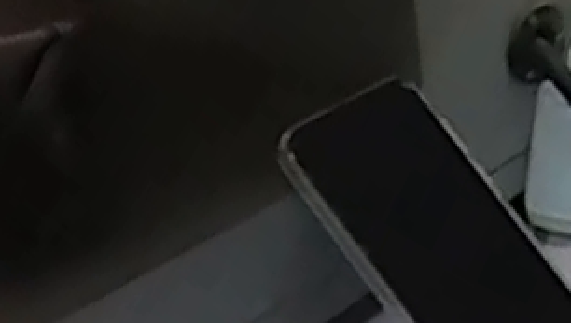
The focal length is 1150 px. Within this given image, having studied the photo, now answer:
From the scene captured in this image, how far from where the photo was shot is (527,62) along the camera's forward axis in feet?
1.872

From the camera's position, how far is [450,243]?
19.02 inches

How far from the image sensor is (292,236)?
502 mm

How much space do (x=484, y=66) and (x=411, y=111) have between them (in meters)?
0.059

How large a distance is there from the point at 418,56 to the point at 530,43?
81 mm

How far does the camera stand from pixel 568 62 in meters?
0.579

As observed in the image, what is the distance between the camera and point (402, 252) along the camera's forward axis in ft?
1.544

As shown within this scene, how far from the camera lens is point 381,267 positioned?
0.467 metres

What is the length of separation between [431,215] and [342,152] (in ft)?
0.154

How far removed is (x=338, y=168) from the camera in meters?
0.479

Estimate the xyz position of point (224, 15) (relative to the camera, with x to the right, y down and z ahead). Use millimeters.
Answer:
(-36, -88, 705)

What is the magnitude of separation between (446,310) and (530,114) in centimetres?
17.0

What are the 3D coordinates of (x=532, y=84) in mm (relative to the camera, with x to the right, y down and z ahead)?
(129, -40, 592)

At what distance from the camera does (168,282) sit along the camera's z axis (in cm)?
47.7

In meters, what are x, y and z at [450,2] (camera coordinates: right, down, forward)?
(0.076, -0.073, 0.526)

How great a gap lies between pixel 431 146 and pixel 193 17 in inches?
10.41

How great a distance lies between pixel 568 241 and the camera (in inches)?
23.11
